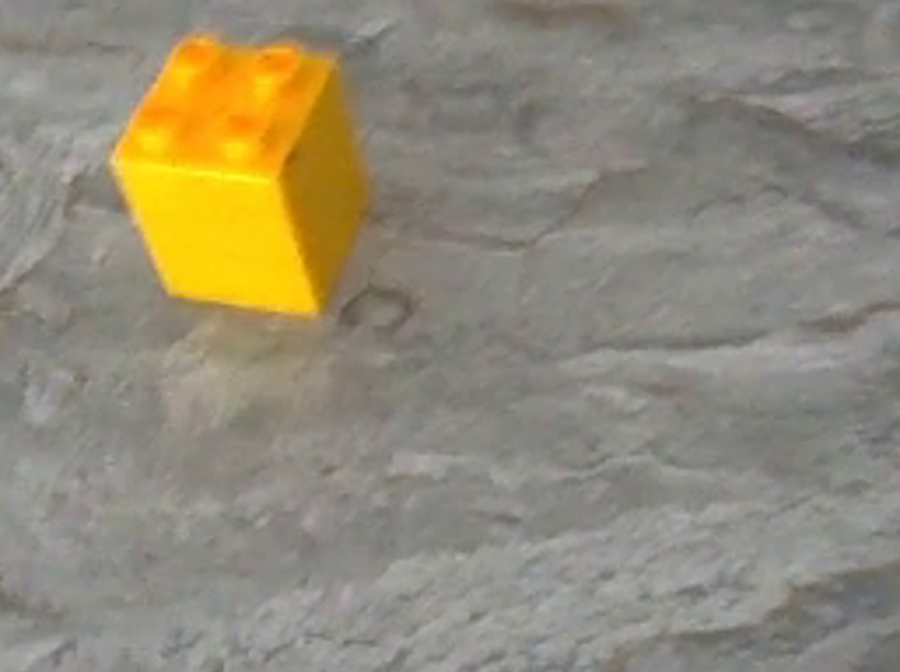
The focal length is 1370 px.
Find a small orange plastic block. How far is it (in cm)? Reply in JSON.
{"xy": [239, 173], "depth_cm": 23.3}
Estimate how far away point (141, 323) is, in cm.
26.2
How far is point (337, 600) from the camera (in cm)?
22.3
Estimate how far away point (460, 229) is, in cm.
27.3
